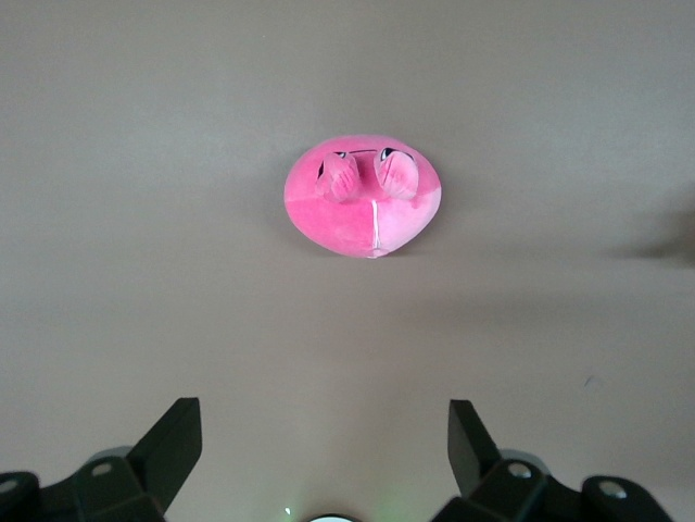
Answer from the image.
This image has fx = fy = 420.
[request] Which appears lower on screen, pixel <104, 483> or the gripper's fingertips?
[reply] pixel <104, 483>
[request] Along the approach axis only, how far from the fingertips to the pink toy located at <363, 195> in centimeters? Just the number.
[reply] 29.5
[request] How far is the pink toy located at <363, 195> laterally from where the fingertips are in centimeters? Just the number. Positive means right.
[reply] 2.3
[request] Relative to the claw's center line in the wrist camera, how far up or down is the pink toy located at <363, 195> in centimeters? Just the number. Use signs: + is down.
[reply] -11.2
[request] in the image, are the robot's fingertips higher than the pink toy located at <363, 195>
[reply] no
